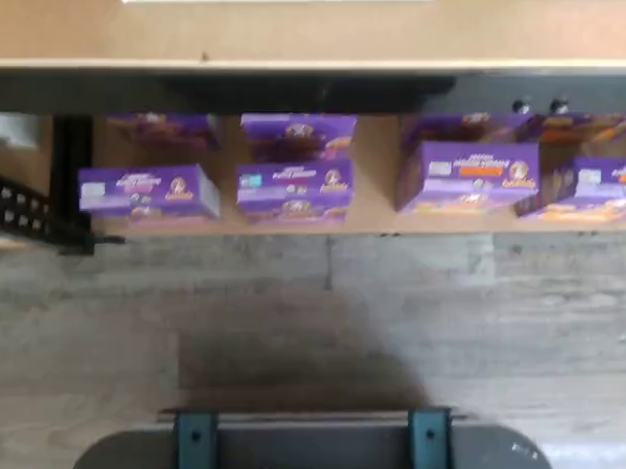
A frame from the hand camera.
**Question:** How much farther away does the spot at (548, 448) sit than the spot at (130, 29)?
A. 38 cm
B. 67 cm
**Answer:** B. 67 cm

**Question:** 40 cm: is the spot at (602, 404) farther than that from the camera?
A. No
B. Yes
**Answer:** B. Yes

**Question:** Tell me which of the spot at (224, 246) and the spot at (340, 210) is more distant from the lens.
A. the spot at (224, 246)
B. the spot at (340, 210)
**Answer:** A. the spot at (224, 246)

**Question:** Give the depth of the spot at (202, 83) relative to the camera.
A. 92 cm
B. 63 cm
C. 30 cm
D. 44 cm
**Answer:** C. 30 cm

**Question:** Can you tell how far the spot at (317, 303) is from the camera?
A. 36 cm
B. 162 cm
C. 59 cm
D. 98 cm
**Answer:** D. 98 cm

